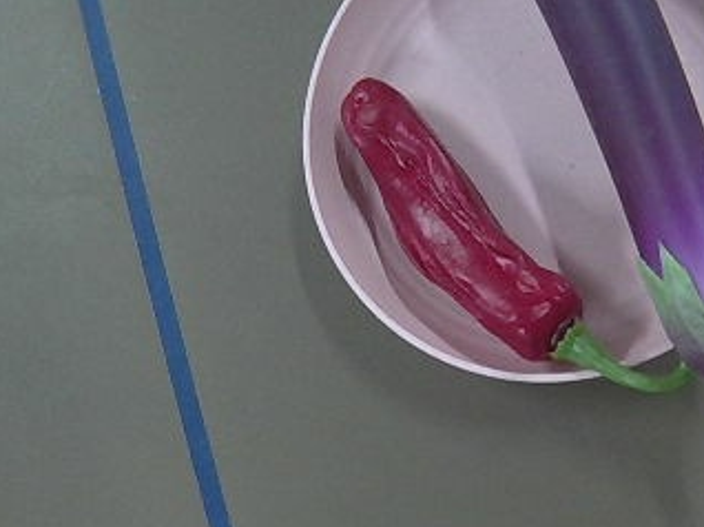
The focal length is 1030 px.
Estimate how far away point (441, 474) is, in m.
0.44
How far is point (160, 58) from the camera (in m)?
0.47
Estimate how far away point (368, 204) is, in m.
0.44
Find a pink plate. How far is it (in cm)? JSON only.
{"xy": [439, 21], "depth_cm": 43.5}
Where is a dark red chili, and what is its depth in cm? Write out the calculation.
Pixel: (446, 222)
Endpoints: (341, 115), (615, 379)
Size in pixels = √((615 − 341)² + (379 − 115)²) = 380 px
Physical size ≈ 15.8 cm
Distance from the camera = focal length × physical size / size in pixels = 1030 × 15.8 / 380 = 42.8 cm
